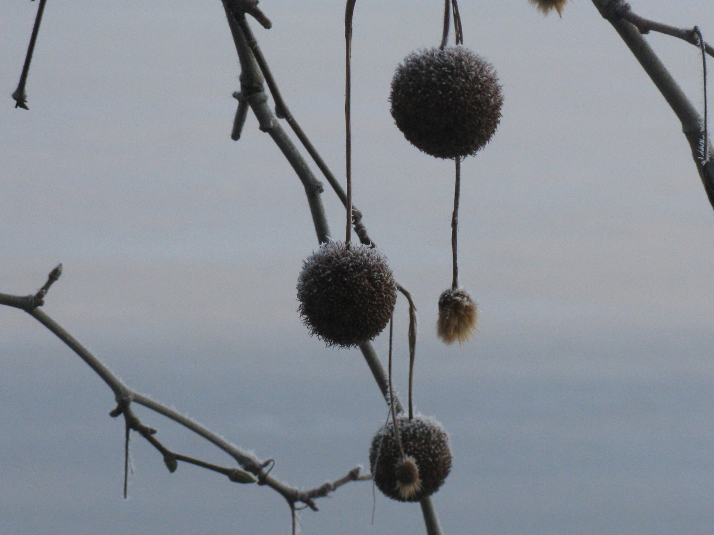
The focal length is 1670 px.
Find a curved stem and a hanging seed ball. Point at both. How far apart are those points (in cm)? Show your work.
Curved stem: pixel (455, 225), depth ≈ 39.7 cm
Hanging seed ball: pixel (446, 101), depth ≈ 37.3 cm
Offset in the image plane ≈ 2.8 cm
Depth offset = 39.7 − 37.3 = 2.4 cm
Total distance = √(offset in the image plane² + depth offset²) = √(2.8² + 2.4²) = 3.7 cm
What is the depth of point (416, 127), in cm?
37.9
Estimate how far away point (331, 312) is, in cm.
40.0
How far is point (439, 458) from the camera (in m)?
0.472
